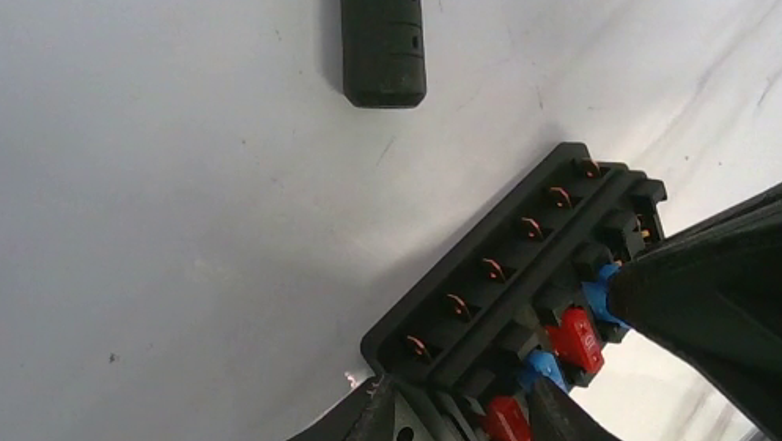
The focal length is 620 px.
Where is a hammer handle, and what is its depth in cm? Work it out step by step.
Position in the image: (379, 16)
Endpoints: (341, 20), (422, 17)
Size in pixels = sqrt((422 - 341)^2 + (20 - 17)^2) = 81 px
Actual size: about 1.8 cm
Depth = focal length * actual size / size in pixels = 620 * 1.8 / 81 = 13.8 cm
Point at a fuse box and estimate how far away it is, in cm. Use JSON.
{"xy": [501, 284], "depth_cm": 16.1}
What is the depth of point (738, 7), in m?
0.252
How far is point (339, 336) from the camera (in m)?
0.150
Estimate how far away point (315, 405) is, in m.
0.149
